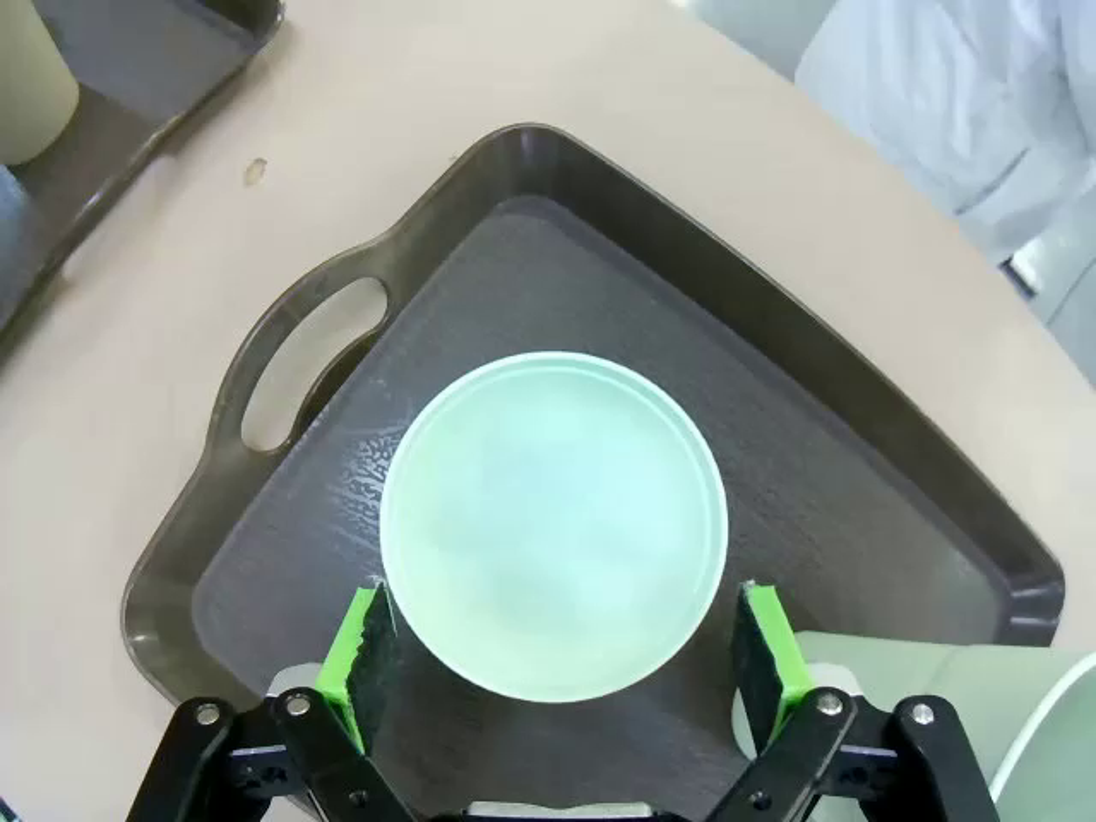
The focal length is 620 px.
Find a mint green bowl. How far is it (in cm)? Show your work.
Position in the image: (553, 504)
Edges: (553, 353), (553, 701)
Size in pixels = 701 − 353 = 348 px
Real size ≈ 11.2 cm
Distance from the camera = focal length × real size ÷ size in pixels = 620 × 11.2 ÷ 348 = 20.0 cm
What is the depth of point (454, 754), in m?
0.225
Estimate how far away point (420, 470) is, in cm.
19.6
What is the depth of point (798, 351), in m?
0.258
